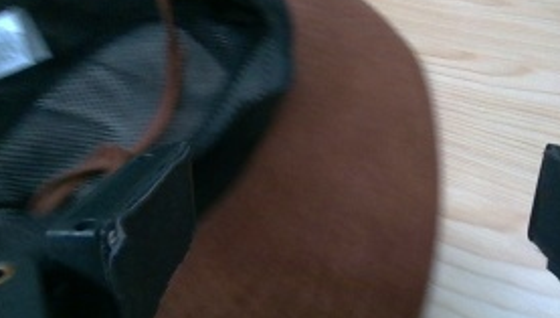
Point to the brim, then give the depth in cm. <336, 156>, 22 centimetres
How far off is the spot at pixel <288, 248> from whoever took this picture, in cm? No need to be exact. Digits only. 20
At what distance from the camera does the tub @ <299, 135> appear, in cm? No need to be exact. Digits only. no tub visible
